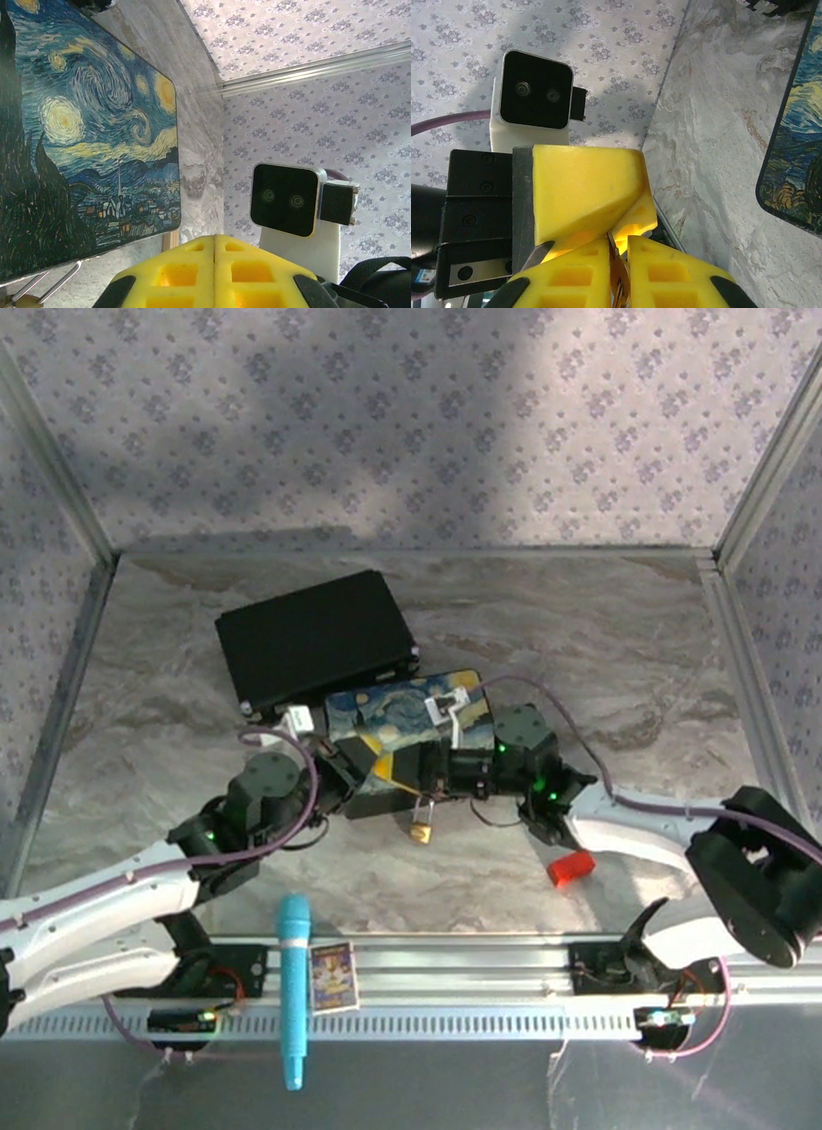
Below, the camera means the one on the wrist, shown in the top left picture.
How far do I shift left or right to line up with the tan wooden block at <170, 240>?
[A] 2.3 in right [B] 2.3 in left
[B]
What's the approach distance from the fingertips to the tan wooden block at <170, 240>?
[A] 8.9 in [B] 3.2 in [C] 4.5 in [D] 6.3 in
[A]
